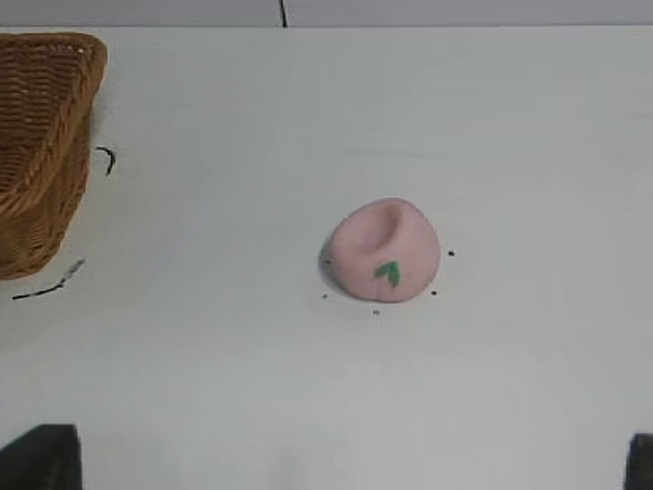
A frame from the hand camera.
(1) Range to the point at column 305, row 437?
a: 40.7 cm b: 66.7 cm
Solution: a
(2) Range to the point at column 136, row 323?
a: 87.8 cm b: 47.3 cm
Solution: b
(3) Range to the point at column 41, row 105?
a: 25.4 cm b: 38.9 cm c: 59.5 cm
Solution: c
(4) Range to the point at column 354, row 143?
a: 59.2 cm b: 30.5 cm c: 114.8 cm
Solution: a
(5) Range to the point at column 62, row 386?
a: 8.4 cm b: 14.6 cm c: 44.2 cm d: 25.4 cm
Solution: c
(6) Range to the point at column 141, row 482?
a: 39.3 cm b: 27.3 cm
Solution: a
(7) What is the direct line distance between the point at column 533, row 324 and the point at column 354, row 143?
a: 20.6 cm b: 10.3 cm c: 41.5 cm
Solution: a
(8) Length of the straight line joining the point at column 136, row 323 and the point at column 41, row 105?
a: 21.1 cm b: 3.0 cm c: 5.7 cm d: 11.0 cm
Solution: a
